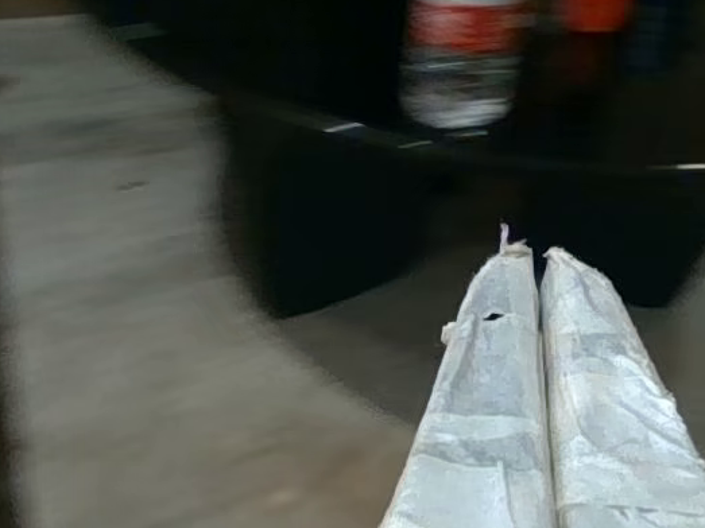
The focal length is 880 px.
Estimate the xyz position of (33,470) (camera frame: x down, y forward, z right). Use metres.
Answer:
(0.214, 0.921, -0.324)

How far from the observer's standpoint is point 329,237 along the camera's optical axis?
1.045 metres

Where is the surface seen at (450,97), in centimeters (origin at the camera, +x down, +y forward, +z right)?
(-11.8, 62.8, 7.2)

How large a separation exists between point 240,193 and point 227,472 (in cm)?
29.7

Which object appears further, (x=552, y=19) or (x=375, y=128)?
(x=552, y=19)

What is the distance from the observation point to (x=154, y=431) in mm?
964

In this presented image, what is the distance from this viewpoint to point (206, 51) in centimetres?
71.7

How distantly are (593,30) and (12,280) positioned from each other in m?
0.768

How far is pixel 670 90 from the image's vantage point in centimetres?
72.0

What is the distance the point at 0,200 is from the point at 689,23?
0.935 meters

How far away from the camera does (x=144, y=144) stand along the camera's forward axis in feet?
4.601

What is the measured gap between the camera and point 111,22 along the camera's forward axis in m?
0.742

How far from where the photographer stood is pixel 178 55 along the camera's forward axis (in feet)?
2.309

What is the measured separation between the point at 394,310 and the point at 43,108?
70.6 cm

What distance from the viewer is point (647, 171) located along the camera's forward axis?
0.611 metres

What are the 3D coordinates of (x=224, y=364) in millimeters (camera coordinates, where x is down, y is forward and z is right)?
(120, 1046, -148)

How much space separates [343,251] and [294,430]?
230mm

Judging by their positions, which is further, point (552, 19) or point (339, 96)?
point (552, 19)

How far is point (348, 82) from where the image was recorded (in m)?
0.689

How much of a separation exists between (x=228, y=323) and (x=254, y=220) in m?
0.173
